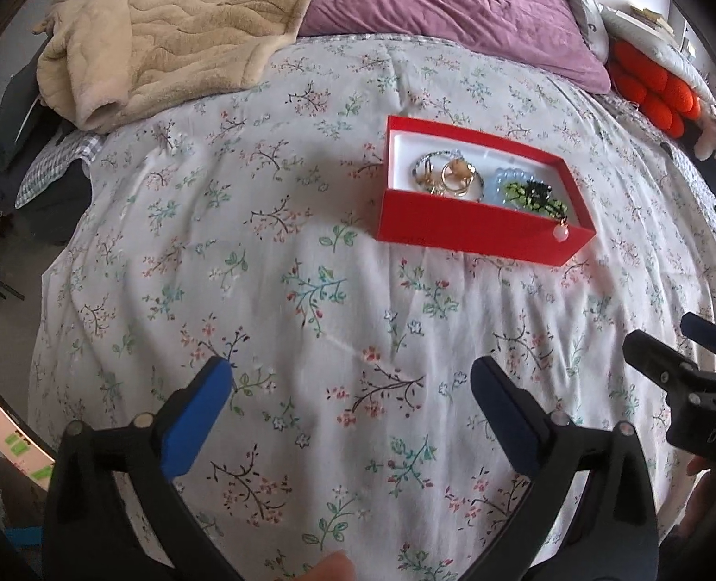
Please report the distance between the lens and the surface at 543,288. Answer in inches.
8.0 in
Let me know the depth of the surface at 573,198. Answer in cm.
19.4 cm
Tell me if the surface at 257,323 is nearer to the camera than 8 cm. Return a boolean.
false
